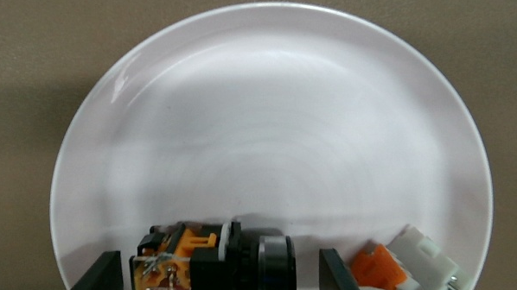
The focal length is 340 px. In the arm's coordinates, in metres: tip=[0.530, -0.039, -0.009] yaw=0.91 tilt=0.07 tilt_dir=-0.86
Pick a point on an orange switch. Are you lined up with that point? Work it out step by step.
Orange switch: at (214, 274)
Going straight down, the gripper lands at: (220, 255)
Gap right in the picture ≈ 0.000 m
Gap up in the picture ≈ 0.010 m, after correcting for the viewing angle (in raw pixels, the point is below the landing spot)
Picture right, in the arm's axes = (cos(yaw), sin(yaw)) = (cos(0.91), sin(0.91)) = (0.614, 0.790)
Picture up, in the arm's axes = (-sin(yaw), cos(yaw)) = (-0.790, 0.614)
Move = gap right · picture right + gap up · picture up = 0.000 · (0.614, 0.790) + 0.010 · (-0.790, 0.614) = (-0.008, 0.006) m
Goal = tip + move = (0.530, -0.039) + (-0.008, 0.006) = (0.522, -0.033) m
Length of the move = √((-0.008)² + 0.006²) = 0.010 m
Lined up (within 0.02 m)? 0.010 < 0.02, so yes
